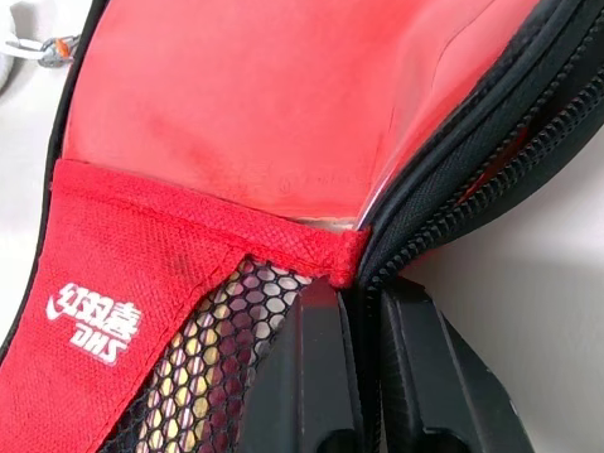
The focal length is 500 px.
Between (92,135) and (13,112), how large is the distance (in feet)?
0.379

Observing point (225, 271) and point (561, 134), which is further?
point (225, 271)

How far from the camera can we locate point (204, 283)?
0.353 ft

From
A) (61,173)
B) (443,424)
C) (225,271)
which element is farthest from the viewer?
(61,173)

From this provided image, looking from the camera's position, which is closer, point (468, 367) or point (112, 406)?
point (468, 367)

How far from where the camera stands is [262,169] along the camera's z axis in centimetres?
11.8

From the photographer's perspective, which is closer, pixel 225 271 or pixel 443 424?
pixel 443 424

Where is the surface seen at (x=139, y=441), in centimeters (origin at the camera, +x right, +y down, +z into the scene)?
(-3.4, 4.5, 10.3)

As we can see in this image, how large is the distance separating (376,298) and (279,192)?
3.9 cm

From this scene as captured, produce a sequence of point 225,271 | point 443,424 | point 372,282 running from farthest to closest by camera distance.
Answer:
point 225,271 > point 372,282 > point 443,424

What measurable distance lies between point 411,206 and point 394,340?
2.2 cm

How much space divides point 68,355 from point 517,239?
116 mm

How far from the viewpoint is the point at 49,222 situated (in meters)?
0.142

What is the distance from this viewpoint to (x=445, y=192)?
77 millimetres

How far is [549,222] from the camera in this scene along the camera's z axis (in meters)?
0.102

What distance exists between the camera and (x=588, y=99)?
75mm

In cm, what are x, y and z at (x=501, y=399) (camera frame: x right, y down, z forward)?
(2.6, 2.3, 6.3)

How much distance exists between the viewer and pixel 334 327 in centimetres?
7.3

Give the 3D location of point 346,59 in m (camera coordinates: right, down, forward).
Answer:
(0.010, -0.039, 0.117)

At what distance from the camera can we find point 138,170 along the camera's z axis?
13.4 centimetres

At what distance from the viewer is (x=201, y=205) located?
0.116 meters
